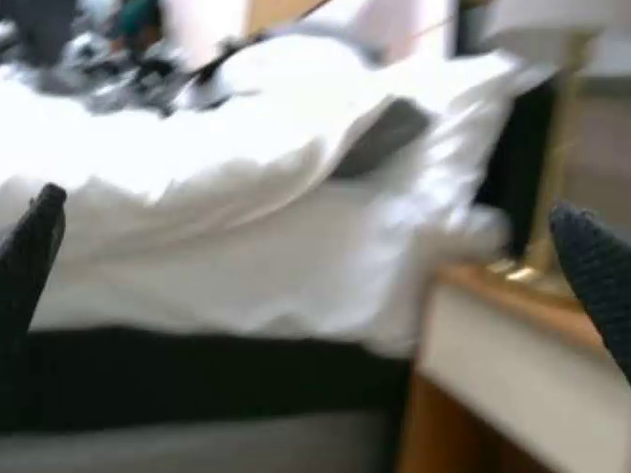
[request] Check whether the distance from the camera to the spot at x=588, y=363 is below 30 cm.
1: No
2: Yes
[reply] 1
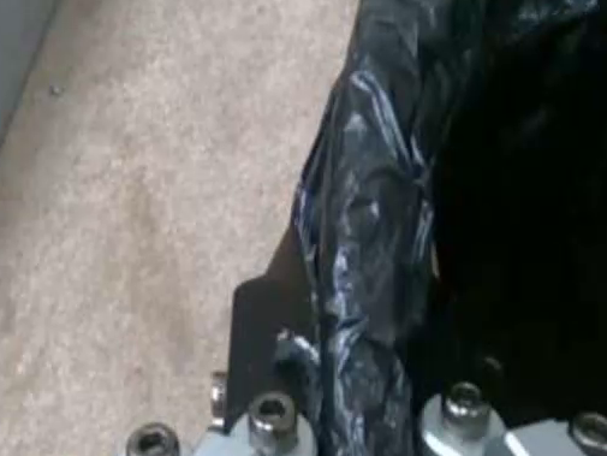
[request] Check whether the distance from the camera to the spot at x=337, y=321 is below 4 cm.
1: Yes
2: No
[reply] 2
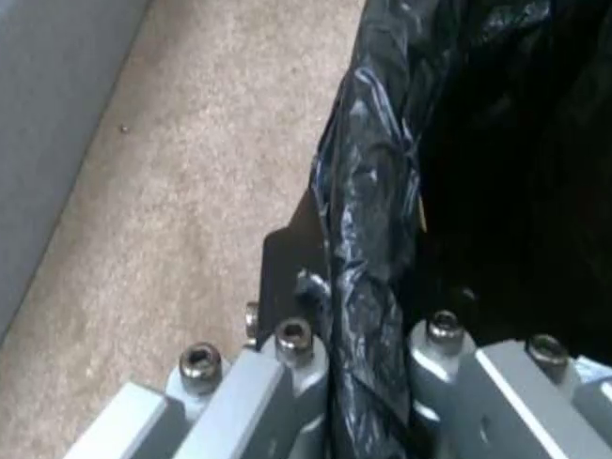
[request] Check whether the distance from the camera to the spot at x=20, y=323 is below 20 cm.
1: Yes
2: No
[reply] 2
